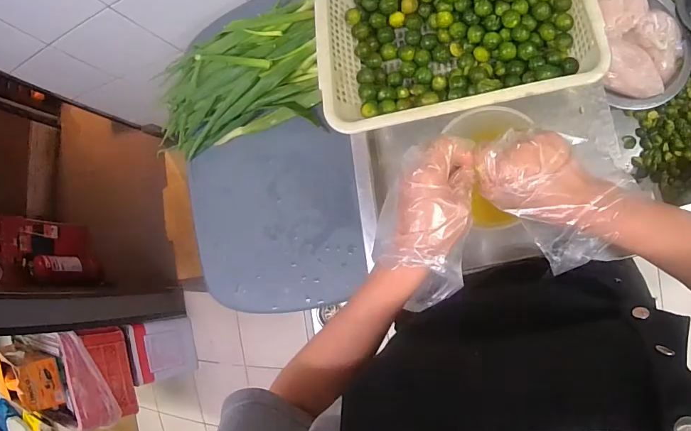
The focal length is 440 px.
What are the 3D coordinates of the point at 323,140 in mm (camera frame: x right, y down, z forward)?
(-39, -131, 769)

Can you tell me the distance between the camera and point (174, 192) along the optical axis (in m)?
1.71

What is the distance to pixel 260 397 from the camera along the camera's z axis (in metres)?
0.36

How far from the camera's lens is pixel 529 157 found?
1.169ft

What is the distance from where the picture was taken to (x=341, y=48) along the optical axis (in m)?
0.56

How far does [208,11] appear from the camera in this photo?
1.05 meters

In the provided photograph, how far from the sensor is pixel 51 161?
216.9 centimetres

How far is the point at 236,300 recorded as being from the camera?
821 mm

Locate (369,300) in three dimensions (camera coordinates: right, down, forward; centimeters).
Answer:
(2.0, 7.7, 39.3)

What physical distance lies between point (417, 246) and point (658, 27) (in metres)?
0.74

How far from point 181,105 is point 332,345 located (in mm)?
671

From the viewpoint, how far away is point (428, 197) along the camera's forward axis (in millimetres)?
375

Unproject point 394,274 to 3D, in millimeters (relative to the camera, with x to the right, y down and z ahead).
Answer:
(42, 53, 385)

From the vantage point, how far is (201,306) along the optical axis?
5.846 feet
